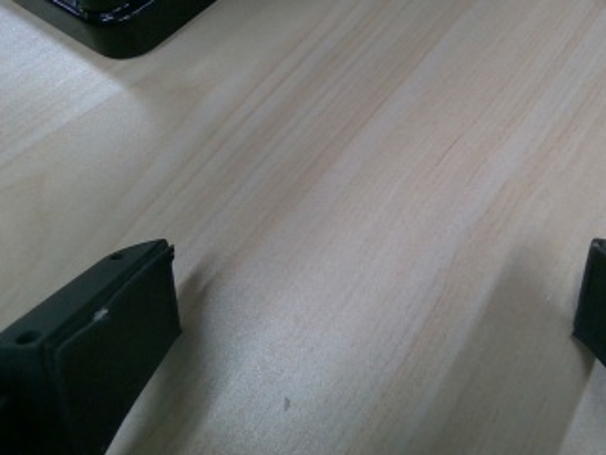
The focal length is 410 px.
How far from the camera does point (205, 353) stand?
9.7 cm

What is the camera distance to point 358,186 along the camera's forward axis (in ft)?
0.373

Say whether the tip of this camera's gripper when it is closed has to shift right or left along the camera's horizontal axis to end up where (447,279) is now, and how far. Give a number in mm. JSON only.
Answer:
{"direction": "right", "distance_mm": 18}

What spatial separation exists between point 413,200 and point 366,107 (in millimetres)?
35

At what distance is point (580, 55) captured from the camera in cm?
13.0

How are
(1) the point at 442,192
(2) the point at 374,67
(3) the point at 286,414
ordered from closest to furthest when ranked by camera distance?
1. (3) the point at 286,414
2. (1) the point at 442,192
3. (2) the point at 374,67

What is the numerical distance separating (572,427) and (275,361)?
6.6 cm

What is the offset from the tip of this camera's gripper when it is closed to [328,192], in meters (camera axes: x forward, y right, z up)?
(0.001, -0.012, 0.017)

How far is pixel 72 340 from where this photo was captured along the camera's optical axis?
5.7 cm

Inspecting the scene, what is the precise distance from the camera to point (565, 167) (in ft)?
0.367

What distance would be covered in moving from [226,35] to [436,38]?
0.237ft

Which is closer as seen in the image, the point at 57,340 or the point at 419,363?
the point at 57,340

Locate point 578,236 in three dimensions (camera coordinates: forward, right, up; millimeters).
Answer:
(103, 73, -2)

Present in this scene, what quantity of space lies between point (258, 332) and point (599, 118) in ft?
0.389

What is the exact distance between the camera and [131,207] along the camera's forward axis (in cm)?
11.6

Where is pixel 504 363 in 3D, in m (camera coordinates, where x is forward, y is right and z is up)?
(0.091, 0.046, -0.031)

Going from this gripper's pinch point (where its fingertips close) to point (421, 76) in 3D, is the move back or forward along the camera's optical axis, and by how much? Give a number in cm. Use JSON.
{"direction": "forward", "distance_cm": 1.8}

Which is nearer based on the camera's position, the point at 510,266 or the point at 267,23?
the point at 510,266

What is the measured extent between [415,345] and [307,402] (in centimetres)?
2.8

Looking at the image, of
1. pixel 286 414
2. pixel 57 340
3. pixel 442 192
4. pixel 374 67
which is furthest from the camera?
pixel 374 67

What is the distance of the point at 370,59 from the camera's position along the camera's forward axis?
0.441 feet

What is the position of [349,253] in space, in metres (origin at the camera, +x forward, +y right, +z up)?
(0.105, 0.012, -0.007)

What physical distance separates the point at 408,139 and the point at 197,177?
6.2 centimetres

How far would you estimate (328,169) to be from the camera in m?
0.117

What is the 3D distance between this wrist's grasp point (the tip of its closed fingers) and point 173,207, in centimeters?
5.5

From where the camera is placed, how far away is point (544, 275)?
99 millimetres
